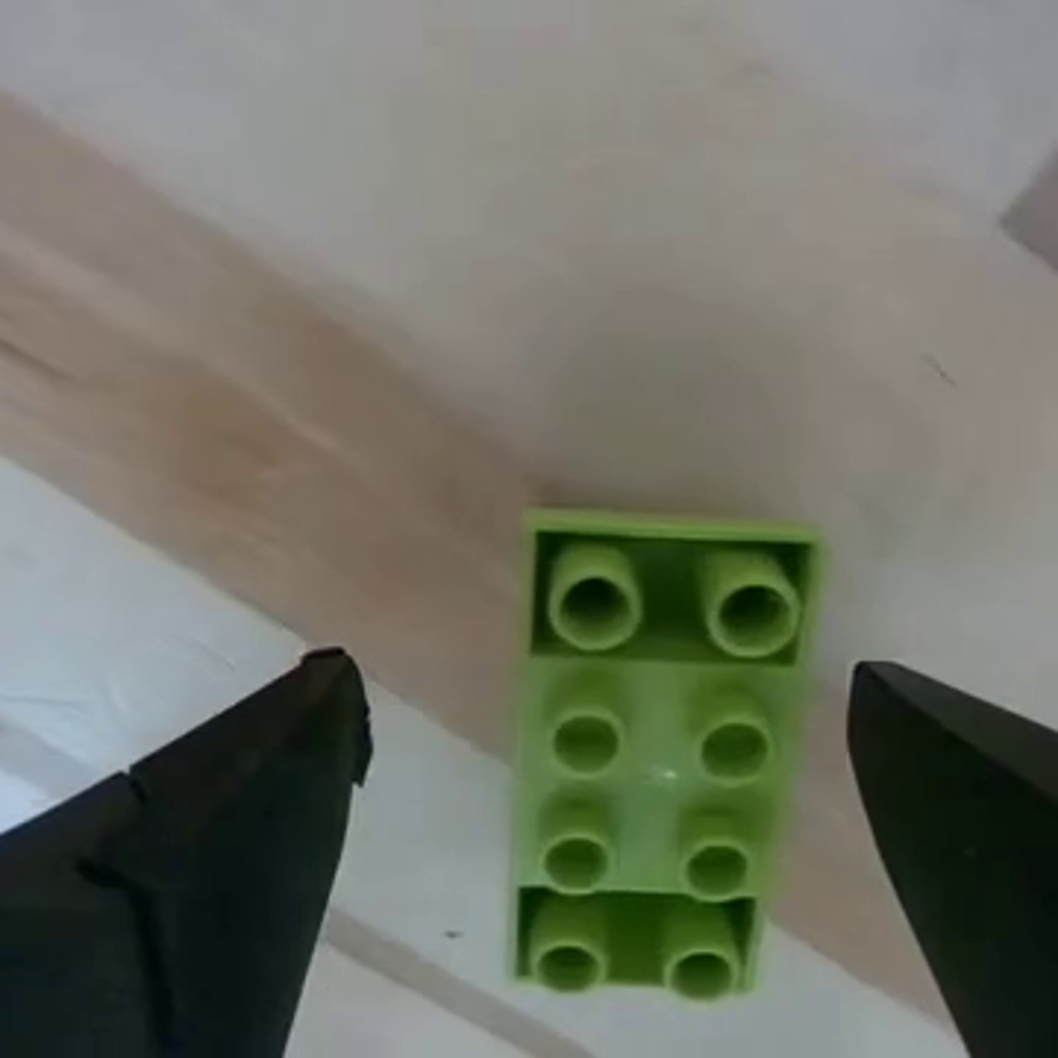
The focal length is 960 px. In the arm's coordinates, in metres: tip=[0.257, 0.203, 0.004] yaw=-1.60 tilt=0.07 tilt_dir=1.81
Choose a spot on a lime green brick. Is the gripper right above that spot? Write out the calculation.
Lime green brick: at (662, 747)
Spot straight below the gripper: (609, 695)
Offset right in the image ≈ 0.006 m
Offset up in the image ≈ -0.005 m
Image right, in the arm's axes = (cos(yaw), sin(yaw)) = (cos(-1.60), sin(-1.60)) = (-0.029, -1.000)
Image up, in the arm's axes = (-sin(yaw), cos(yaw)) = (1.000, -0.029)
Move = offset right × image right + offset up × image up = 0.006 × (-0.029, -1.000) + (-0.005) × (1.000, -0.029) = (-0.005, -0.006) m
New position = tip + move = (0.257, 0.203) + (-0.005, -0.006) = (0.252, 0.197) m
Length of the move = √((-0.005)² + (-0.006)²) = 0.008 m
Lined up (within 0.02 m)? 0.008 < 0.02, so yes
